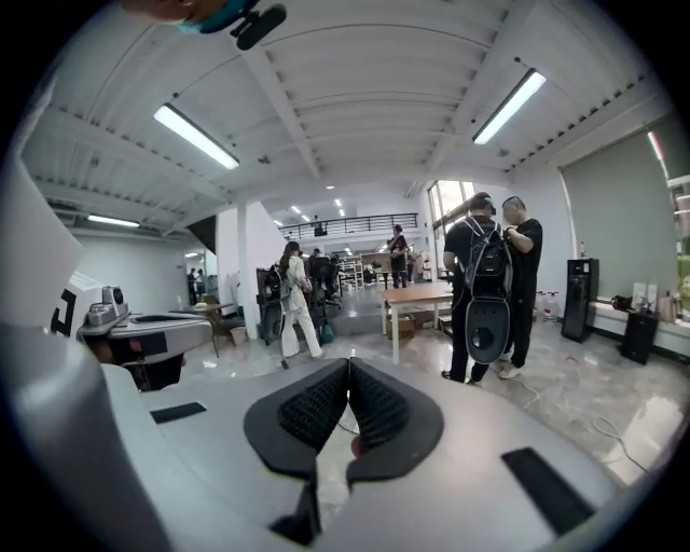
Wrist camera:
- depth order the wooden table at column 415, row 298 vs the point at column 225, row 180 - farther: The point at column 225, row 180.
